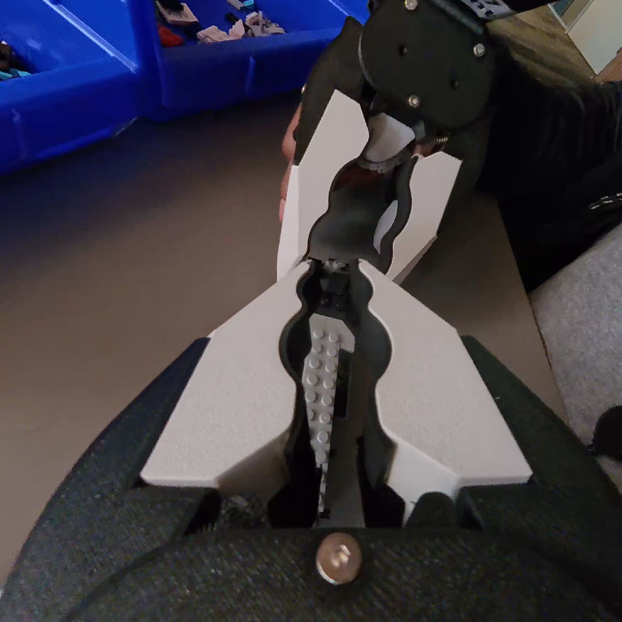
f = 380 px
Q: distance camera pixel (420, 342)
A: Its depth is about 91 mm.
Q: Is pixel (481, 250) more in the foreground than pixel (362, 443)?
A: No
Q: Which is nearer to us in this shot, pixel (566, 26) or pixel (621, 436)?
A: Looks like pixel (621, 436).
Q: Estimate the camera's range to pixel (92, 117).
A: It's 189 mm away.
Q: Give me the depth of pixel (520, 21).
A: It's roughly 3537 mm from the lens.
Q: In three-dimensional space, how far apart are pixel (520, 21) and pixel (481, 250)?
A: They're about 4738 mm apart.
